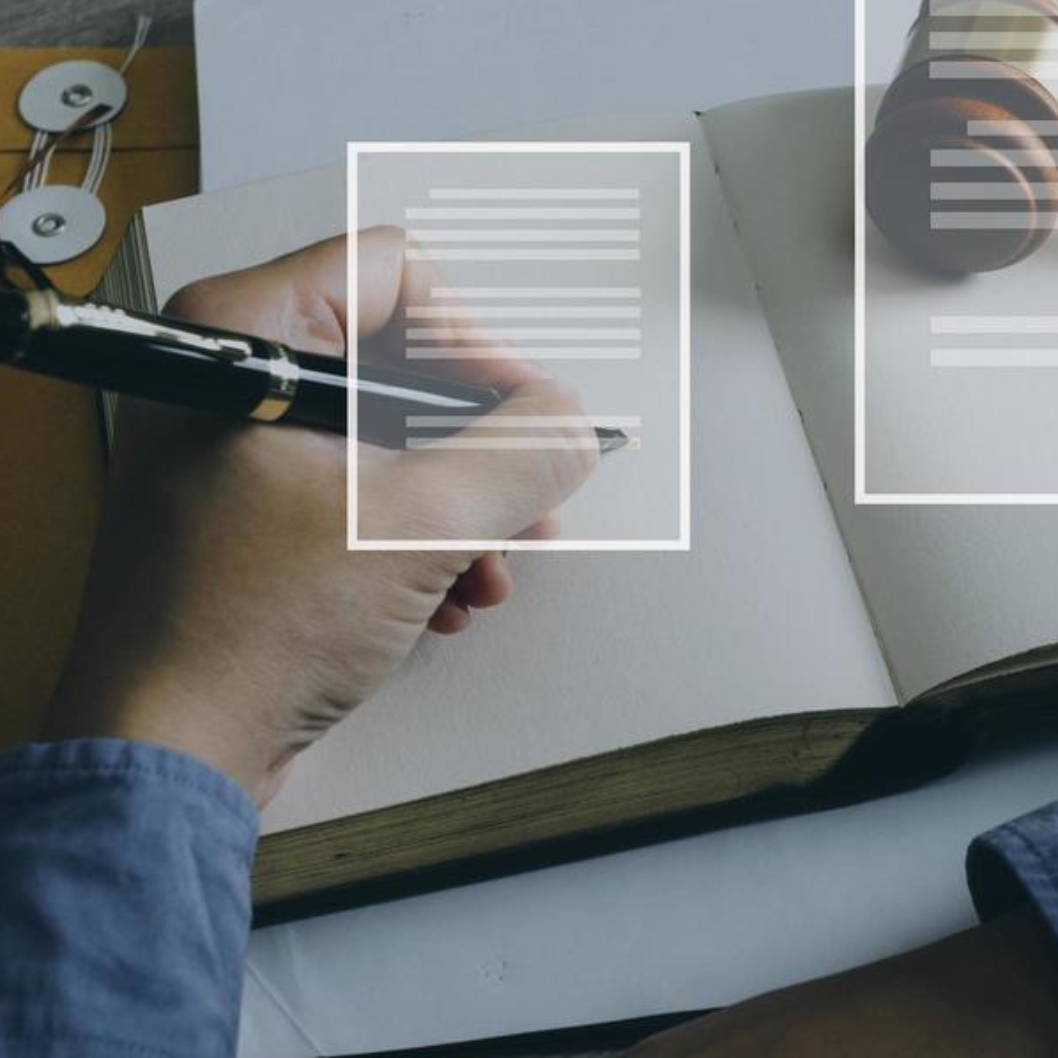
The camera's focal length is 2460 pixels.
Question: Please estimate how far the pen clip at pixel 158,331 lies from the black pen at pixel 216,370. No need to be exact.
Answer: 16 millimetres.

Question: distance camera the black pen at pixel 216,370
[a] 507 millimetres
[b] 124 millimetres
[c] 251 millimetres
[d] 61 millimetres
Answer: [a] 507 millimetres

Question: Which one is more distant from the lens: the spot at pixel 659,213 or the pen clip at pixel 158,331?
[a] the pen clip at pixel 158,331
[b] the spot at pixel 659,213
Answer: [b] the spot at pixel 659,213

